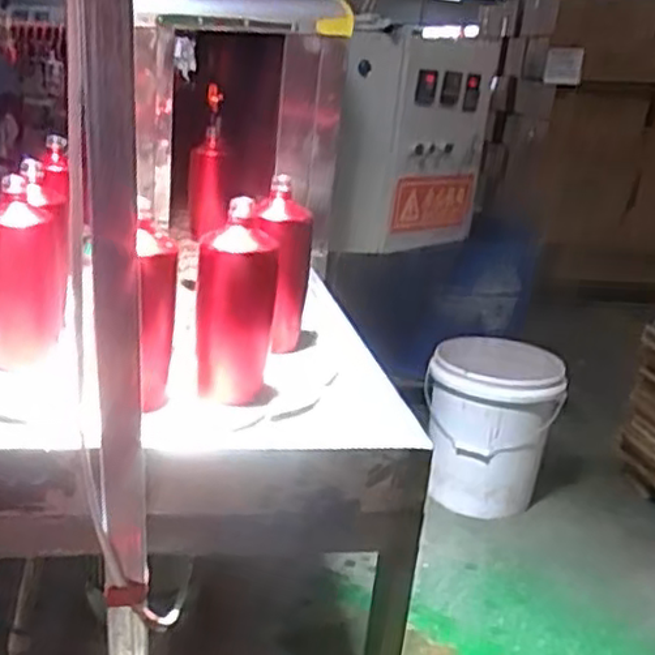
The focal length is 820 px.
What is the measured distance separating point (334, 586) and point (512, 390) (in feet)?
1.934

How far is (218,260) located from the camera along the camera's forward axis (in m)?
0.879

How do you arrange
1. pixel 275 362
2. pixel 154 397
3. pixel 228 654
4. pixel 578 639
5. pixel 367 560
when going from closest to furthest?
pixel 154 397, pixel 275 362, pixel 228 654, pixel 578 639, pixel 367 560

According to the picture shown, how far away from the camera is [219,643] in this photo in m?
1.395

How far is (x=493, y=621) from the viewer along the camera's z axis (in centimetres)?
161.8

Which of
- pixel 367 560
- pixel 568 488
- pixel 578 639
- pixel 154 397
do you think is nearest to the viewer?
pixel 154 397

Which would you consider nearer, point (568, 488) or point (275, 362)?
point (275, 362)

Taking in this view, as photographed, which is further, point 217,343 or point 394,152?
point 394,152

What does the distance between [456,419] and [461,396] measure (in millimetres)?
57

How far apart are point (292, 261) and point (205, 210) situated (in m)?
0.552

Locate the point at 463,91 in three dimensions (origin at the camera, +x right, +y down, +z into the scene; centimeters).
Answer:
(30.7, -54.1, 199.2)

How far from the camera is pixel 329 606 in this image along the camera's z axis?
5.271 ft

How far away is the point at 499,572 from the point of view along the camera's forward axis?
5.937 feet

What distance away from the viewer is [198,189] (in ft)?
4.881

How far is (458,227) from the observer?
2.157 metres

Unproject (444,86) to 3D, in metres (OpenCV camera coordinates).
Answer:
(0.254, -0.537, 1.927)

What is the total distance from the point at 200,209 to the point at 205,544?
2.758 feet

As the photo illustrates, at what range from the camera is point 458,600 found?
168.4cm

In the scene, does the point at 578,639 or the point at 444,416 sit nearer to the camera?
the point at 578,639

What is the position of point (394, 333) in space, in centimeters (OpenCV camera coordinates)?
(15.4, 1.7, 199.0)

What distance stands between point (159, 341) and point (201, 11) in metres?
0.845

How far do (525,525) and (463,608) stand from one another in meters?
0.403

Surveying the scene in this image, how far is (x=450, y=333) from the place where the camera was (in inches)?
79.36
